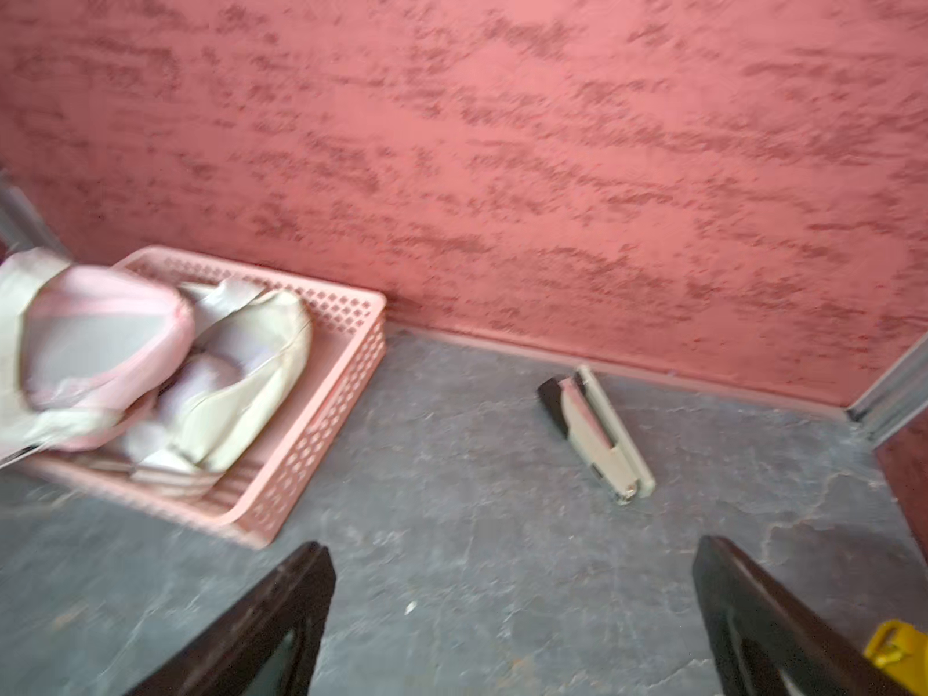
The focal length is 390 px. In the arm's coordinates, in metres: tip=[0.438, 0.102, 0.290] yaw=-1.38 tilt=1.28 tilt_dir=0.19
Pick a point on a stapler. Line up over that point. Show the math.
Stapler: pixel (600, 434)
Where the gripper would land: below the image
Gap right in the image ≈ 0.099 m
Gap up in the image ≈ 0.203 m
Image right, in the arm's axes = (cos(yaw), sin(yaw)) = (cos(-1.38), sin(-1.38)) = (0.190, -0.982)
Image up, in the arm's axes = (-sin(yaw), cos(yaw)) = (0.982, 0.190)
Move = gap right × image right + gap up × image up = 0.099 × (0.190, -0.982) + 0.203 × (0.982, 0.190) = (0.218, -0.059) m
New position = tip + move = (0.438, 0.102) + (0.218, -0.059) = (0.656, 0.043) m
Distance to move = √(0.218² + (-0.059)²) = 0.226 m
Lined up already (within 0.02 m)? 0.226 ≥ 0.02, so no
